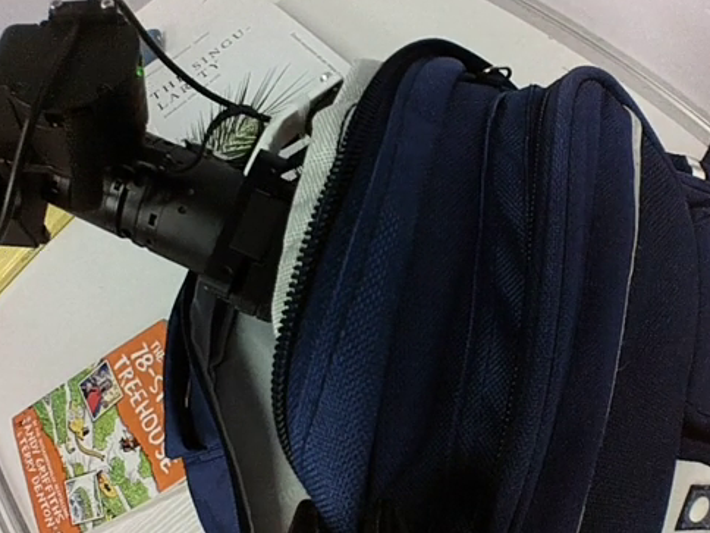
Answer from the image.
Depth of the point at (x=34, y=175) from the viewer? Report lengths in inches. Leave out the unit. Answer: 7.9
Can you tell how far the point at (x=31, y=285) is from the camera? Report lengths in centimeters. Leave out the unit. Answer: 46.6
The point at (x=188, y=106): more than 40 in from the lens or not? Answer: no
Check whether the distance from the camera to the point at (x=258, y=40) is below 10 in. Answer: no
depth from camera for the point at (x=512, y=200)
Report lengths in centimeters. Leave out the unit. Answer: 11.2
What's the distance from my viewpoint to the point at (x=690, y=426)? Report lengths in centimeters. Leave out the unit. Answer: 20.8
